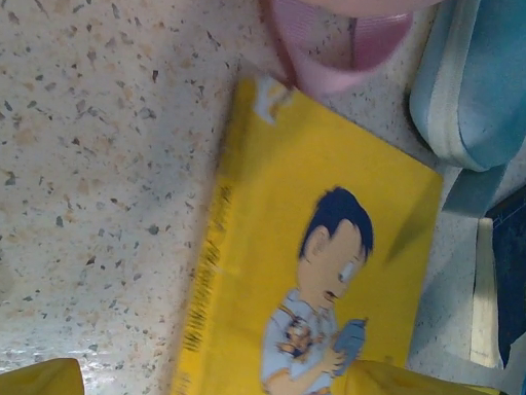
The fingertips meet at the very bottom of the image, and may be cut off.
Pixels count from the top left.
Q: Which direction, left or right, aligns the end effector with the book at (310, 297)?
A: right
Q: Along the approach direction, how far must the gripper still advance to reach the book at (310, 297) in m? Leave out the unit.
A: 0.07
